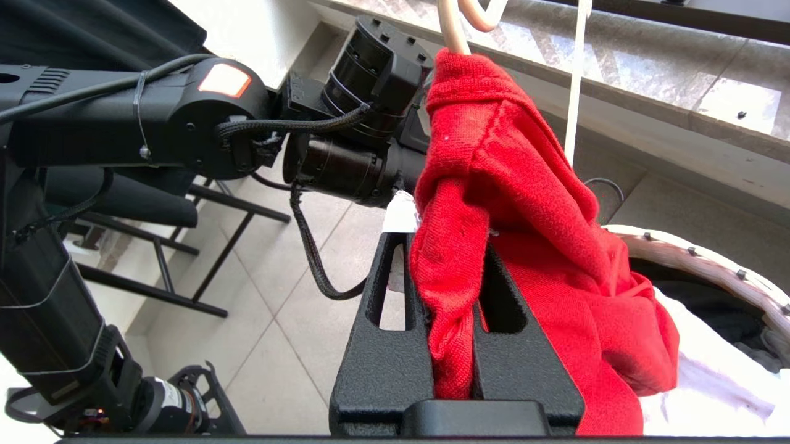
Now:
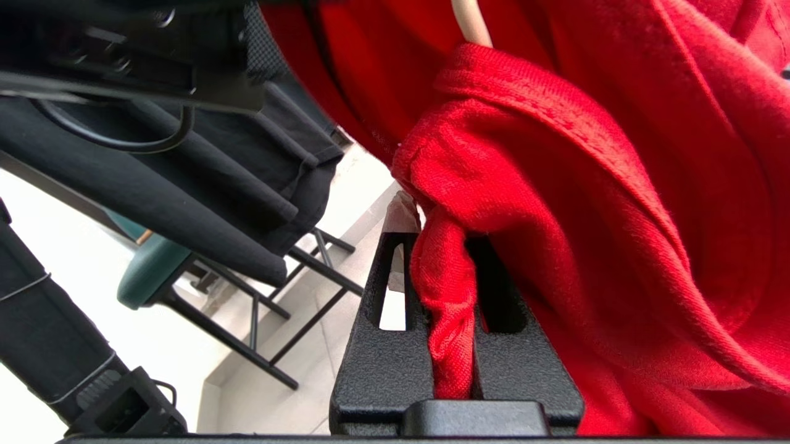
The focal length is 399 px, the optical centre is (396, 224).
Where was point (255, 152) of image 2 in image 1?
hidden
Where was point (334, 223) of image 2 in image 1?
hidden
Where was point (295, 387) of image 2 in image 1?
[224, 315]
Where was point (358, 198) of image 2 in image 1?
hidden
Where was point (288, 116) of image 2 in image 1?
[146, 45]
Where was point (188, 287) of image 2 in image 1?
[73, 247]
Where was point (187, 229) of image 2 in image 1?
[74, 190]
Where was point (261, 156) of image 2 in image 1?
hidden
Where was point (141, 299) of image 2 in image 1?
hidden
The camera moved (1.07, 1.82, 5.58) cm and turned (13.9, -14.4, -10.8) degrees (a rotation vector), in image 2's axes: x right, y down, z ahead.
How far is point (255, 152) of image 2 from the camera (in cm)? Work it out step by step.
In image 1: hidden, so can't triangulate
Depth: about 63.4 cm
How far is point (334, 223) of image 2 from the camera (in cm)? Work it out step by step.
In image 1: hidden, so can't triangulate
Depth: about 161.3 cm
